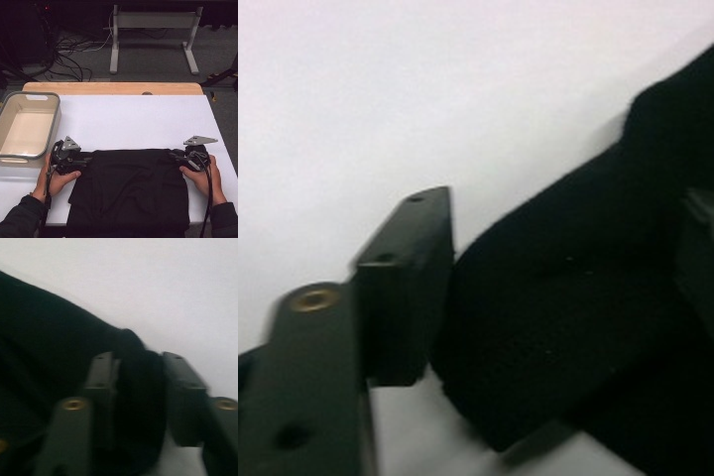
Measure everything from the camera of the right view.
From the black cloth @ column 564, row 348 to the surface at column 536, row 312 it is 0.010 m.
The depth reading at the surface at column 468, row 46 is 0.152 m.
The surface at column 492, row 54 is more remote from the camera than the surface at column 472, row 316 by 0.055 m.
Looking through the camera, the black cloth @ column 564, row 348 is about 0.089 m away.
